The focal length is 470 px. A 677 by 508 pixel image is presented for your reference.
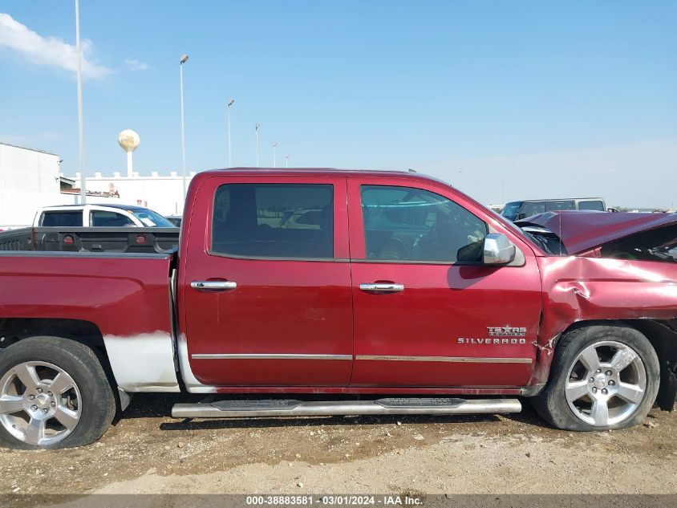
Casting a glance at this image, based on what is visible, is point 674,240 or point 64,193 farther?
point 64,193

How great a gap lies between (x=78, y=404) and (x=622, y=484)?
3558 mm

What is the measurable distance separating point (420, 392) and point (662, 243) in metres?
2.20

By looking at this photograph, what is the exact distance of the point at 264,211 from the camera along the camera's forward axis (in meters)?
3.33

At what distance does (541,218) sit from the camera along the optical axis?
4.32m

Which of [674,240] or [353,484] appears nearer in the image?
[353,484]

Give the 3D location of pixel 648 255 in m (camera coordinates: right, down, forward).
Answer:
(2.42, 0.01, 3.69)

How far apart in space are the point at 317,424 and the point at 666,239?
3.01 meters

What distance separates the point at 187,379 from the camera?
10.6 feet

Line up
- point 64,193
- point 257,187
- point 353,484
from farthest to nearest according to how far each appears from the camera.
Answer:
point 64,193 > point 257,187 > point 353,484

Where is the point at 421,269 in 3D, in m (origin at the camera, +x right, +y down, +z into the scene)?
(0.56, 0.10, 3.18)

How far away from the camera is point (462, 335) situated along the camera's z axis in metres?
3.20

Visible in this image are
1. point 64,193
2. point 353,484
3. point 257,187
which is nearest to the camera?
point 353,484

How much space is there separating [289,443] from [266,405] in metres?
0.33

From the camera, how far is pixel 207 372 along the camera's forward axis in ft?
10.6

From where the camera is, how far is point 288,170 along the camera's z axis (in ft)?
11.4

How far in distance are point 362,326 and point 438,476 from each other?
1.03 metres

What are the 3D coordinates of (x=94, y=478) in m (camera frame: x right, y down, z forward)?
(-1.52, 1.40, 2.93)

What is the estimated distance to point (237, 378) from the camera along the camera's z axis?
10.7ft

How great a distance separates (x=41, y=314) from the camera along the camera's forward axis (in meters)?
3.13

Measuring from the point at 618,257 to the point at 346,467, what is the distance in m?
2.59

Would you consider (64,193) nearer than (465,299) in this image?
No

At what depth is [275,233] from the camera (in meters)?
3.27
